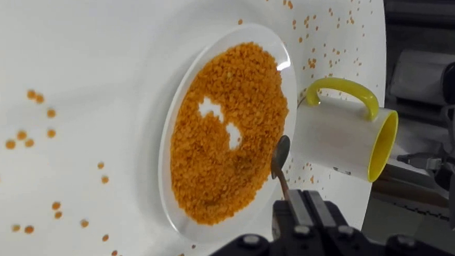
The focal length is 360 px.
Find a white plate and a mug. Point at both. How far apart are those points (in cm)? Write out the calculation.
White plate: pixel (249, 33), depth: about 27.2 cm
Mug: pixel (346, 129), depth: about 36.9 cm
Gap across the image: about 12.2 cm
Depth gap = 36.9 - 27.2 = 9.7 cm
Total distance = sqrt(gap across the image^2 + depth gap^2) = sqrt(12.2^2 + 9.7^2) = 15.6 cm
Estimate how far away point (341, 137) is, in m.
0.37
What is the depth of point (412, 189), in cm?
270.1
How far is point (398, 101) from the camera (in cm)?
194.1
